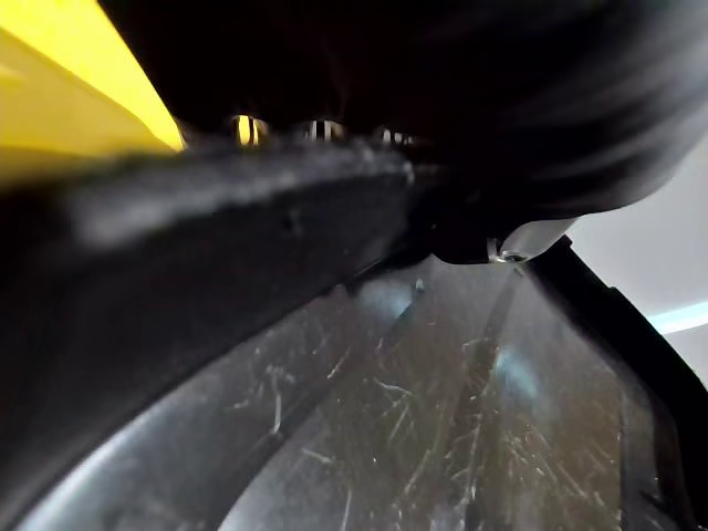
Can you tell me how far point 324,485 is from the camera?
7.2 cm

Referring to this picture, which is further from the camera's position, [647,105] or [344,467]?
[344,467]

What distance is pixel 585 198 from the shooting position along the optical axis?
7.1 centimetres

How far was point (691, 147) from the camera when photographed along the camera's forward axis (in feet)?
0.200

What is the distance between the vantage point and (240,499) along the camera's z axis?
0.062 m

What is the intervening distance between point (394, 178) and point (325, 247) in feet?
0.078

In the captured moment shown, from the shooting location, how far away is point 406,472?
0.087 meters

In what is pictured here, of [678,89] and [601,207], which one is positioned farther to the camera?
[601,207]

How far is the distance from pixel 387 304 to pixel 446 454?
47mm

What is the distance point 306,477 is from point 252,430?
16 millimetres

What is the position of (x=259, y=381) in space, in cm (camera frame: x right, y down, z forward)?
(-2.2, 2.3, 7.3)

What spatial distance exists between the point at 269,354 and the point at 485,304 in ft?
0.332

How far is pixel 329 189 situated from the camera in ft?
0.248

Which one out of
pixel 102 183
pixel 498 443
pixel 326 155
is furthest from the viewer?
pixel 498 443

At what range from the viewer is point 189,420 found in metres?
0.062

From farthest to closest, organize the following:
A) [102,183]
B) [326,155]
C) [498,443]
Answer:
[498,443] → [326,155] → [102,183]

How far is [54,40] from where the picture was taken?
1.38 inches

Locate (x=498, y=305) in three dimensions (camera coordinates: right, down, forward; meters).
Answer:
(0.062, 0.013, 0.151)

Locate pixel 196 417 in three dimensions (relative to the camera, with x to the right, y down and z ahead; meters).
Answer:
(-0.031, 0.026, 0.063)

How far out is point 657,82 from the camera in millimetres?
49

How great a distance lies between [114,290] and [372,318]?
0.220ft

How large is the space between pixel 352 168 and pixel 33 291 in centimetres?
6.0

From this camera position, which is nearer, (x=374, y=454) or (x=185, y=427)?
(x=185, y=427)
